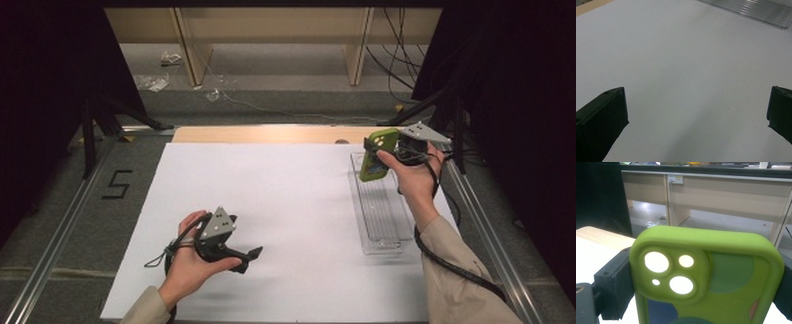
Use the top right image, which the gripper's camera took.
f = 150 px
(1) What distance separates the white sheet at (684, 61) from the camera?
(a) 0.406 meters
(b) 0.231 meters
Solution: b
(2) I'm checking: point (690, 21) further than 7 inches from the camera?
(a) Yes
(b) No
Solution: a
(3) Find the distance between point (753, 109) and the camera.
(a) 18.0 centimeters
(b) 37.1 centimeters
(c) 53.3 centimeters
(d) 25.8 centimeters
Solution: a
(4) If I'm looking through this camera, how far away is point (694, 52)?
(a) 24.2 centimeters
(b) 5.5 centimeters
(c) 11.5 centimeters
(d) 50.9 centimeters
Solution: a
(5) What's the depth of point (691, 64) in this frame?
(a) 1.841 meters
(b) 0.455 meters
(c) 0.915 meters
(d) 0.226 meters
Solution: d
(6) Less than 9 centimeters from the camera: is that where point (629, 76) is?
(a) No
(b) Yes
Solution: a
